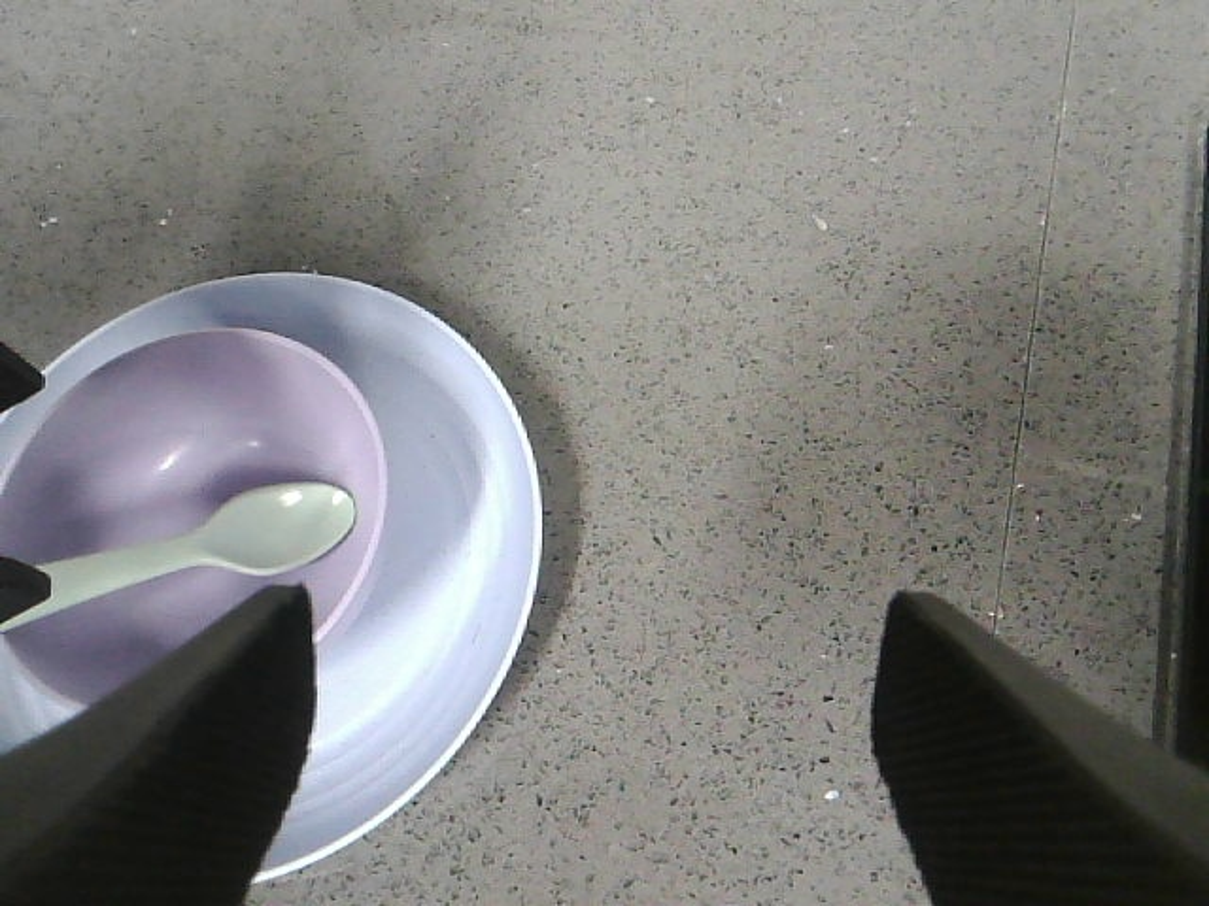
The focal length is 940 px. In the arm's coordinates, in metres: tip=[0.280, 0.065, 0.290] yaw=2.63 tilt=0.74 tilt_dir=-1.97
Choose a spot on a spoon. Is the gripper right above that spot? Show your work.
Spoon: at (271, 529)
Where the gripper would land: (655, 732)
Gap right in the image ≈ -0.137 m
Gap up in the image ≈ 0.068 m
Image right, in the arm's axes = (cos(yaw), sin(yaw)) = (cos(2.63), sin(2.63)) = (-0.872, 0.490)
Image up, in the arm's axes = (-sin(yaw), cos(yaw)) = (-0.490, -0.872)
Move = gap right × image right + gap up × image up = -0.137 × (-0.872, 0.490) + 0.068 × (-0.490, -0.872) = (0.086, -0.126) m
New position = tip + move = (0.280, 0.065) + (0.086, -0.126) = (0.366, -0.061) m
Distance to move = √(0.086² + (-0.126)²) = 0.153 m
Lined up (within 0.02 m)? 0.153 ≥ 0.02, so no
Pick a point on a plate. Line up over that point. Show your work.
Plate: at (412, 671)
Where the gripper would land: (655, 732)
Gap right in the image ≈ -0.084 m
Gap up in the image ≈ 0.019 m
Image right, in the arm's axes = (cos(yaw), sin(yaw)) = (cos(2.63), sin(2.63)) = (-0.872, 0.490)
Image up, in the arm's axes = (-sin(yaw), cos(yaw)) = (-0.490, -0.872)
Move = gap right × image right + gap up × image up = -0.084 × (-0.872, 0.490) + 0.019 × (-0.490, -0.872) = (0.064, -0.058) m
New position = tip + move = (0.280, 0.065) + (0.064, -0.058) = (0.344, 0.007) m
Distance to move = √(0.064² + (-0.058)²) = 0.086 m
Lined up before moving (within 0.02 m)? 0.086 ≥ 0.02, so no
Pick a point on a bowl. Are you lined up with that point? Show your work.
Bowl: at (203, 416)
Where the gripper would land: (655, 732)
Gap right in the image ≈ -0.169 m
Gap up in the image ≈ 0.111 m
Image right, in the arm's axes = (cos(yaw), sin(yaw)) = (cos(2.63), sin(2.63)) = (-0.872, 0.490)
Image up, in the arm's axes = (-sin(yaw), cos(yaw)) = (-0.490, -0.872)
Move = gap right × image right + gap up × image up = -0.169 × (-0.872, 0.490) + 0.111 × (-0.490, -0.872) = (0.093, -0.180) m
New position = tip + move = (0.280, 0.065) + (0.093, -0.180) = (0.373, -0.115) m
Distance to move = √(0.093² + (-0.180)²) = 0.203 m
Lined up (within 0.02 m)? 0.203 ≥ 0.02, so no
